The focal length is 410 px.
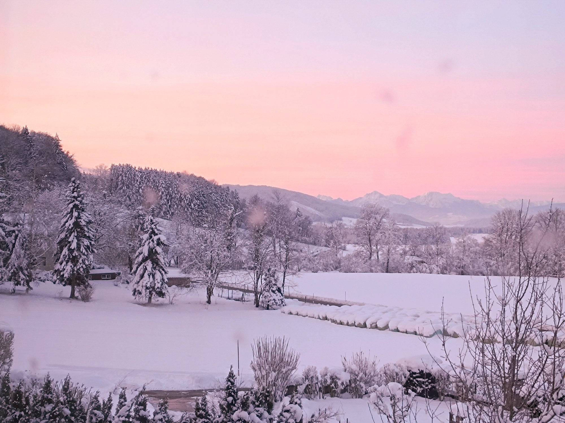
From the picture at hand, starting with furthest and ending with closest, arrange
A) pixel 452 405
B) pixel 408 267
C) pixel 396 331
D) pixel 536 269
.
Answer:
pixel 408 267 → pixel 396 331 → pixel 452 405 → pixel 536 269

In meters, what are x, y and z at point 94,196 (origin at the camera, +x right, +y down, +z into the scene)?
(-21.56, -1.72, 47.38)

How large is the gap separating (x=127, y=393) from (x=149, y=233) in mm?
24305

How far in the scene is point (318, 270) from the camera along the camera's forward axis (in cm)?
5875

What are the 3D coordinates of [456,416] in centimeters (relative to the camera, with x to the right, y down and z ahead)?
(224, 264, 532)

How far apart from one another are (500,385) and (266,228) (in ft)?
112

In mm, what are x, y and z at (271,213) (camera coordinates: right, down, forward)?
(-1856, 275, 67000)

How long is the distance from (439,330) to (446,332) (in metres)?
10.9

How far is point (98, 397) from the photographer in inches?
281

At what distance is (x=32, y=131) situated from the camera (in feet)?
209

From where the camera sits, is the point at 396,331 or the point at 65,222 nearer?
the point at 396,331

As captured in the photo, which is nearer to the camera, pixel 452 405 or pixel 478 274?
pixel 452 405

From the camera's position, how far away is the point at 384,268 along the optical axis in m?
55.2

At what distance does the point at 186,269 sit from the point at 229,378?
33335 mm

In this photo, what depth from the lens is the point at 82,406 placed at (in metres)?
6.82

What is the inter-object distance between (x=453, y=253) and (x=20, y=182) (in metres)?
53.6

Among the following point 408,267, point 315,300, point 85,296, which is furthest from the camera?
point 408,267

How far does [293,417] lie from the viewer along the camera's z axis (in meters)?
6.87

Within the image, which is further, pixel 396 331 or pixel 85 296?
pixel 85 296

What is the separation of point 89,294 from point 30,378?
24572mm

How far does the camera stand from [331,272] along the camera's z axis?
5294 centimetres

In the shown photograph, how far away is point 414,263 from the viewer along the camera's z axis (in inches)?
2247

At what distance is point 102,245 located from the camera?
44.0 metres
